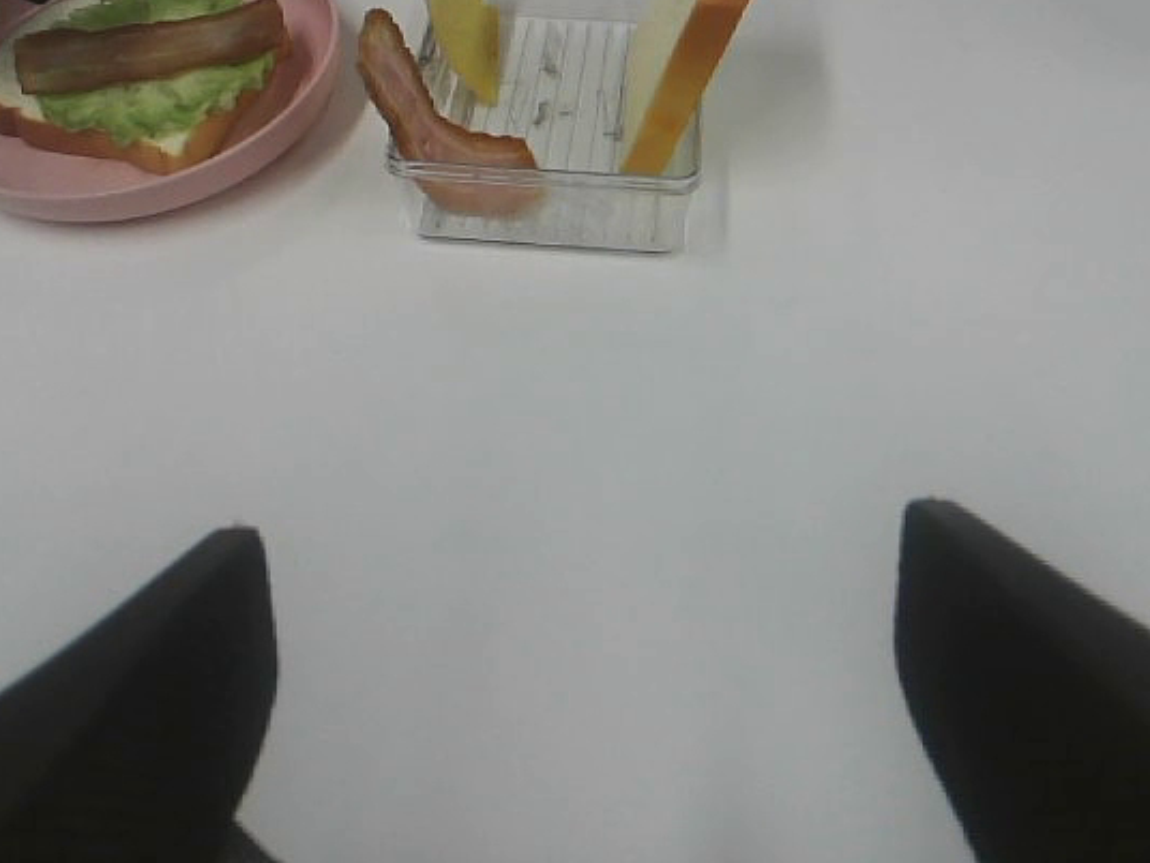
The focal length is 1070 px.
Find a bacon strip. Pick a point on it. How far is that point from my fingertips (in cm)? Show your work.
Where the fingertips would meet: pixel (570, 587), depth: about 12.0 cm
Bacon strip: pixel (56, 59), depth: about 51.6 cm
Forward = object depth - fingertip depth = 51.6 - 12.0 = 39.6 cm
Right of the fingertips: about -24.4 cm
Down from the fingertips: about -15.0 cm
Straight-line distance = sqrt(forward^2 + right^2 + down^2) = sqrt(39.6^2 + (-24.4)^2 + (-15.0)^2) = 48.9 cm
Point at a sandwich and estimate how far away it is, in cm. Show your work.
Pixel: (146, 74)
Opposite edges: (5, 39), (263, 96)
Apparent size = sqrt((263 - 5)^2 + (96 - 39)^2) = 264 px
True size: about 12.2 cm
Depth = focal length * true size / apparent size = 1070 * 12.2 / 264 = 49.4 cm
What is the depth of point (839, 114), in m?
0.536
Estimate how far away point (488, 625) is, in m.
0.366
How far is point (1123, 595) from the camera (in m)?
0.371
